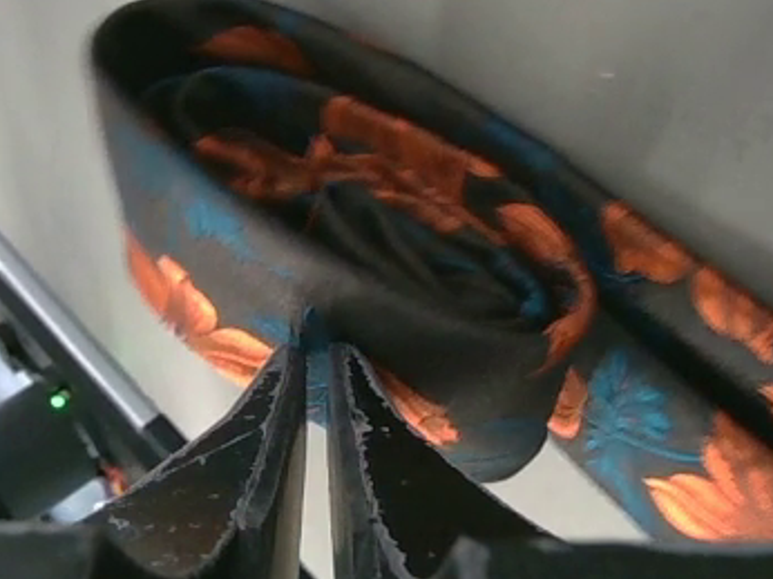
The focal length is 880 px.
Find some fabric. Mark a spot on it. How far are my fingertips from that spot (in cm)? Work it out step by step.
Where the fingertips would meet: at (315, 361), depth ≈ 14.9 cm
Fabric: at (300, 173), depth ≈ 15.3 cm
Forward = object depth − fingertip depth = 15.3 − 14.9 = 0.4 cm
Right of the fingertips ≈ -0.3 cm
Down from the fingertips ≈ -3.2 cm
Total distance = √(forward² + right² + down²) = √(0.4² + (-0.3)² + (-3.2)²) = 3.2 cm
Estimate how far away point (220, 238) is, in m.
0.14
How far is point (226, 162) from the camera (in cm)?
15.6
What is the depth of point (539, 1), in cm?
12.7
